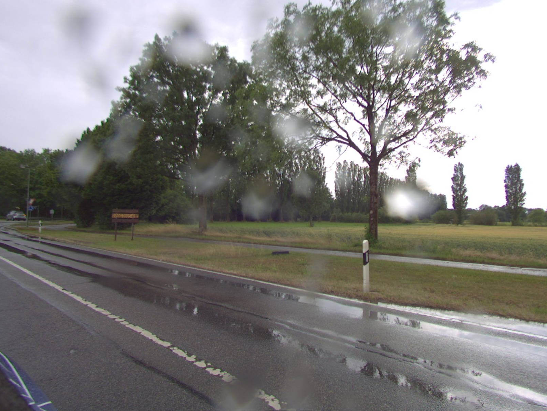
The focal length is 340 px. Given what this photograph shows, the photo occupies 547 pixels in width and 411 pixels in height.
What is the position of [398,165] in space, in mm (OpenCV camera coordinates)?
(7977, -2492, 21496)

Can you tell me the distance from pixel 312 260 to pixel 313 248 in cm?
556

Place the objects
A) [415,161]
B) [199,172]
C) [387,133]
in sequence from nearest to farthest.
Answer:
1. [387,133]
2. [415,161]
3. [199,172]

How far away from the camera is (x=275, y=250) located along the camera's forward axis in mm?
16656

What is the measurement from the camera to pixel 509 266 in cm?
1187

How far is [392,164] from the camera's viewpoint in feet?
69.1

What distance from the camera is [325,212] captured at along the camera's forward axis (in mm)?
61010

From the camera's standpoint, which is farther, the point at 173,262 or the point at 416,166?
the point at 416,166

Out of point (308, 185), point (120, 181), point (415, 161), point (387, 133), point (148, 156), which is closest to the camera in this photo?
point (387, 133)

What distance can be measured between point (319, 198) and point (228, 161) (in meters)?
38.9

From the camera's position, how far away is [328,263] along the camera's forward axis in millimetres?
11709

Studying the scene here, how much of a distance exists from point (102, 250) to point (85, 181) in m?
20.7

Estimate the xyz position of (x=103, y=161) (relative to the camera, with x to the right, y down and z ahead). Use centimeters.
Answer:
(-1512, -382, 3104)

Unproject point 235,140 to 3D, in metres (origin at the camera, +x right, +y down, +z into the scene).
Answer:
(-2.64, -4.48, 24.21)

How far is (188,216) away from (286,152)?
60003 mm

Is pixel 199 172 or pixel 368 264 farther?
pixel 199 172

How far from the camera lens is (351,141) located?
1824 centimetres

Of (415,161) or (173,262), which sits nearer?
(173,262)

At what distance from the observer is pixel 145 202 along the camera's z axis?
108 ft

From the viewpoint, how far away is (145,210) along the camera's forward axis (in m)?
32.8

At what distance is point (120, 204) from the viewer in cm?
3088

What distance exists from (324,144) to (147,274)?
21.2 metres

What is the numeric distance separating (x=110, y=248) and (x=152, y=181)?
1825 cm
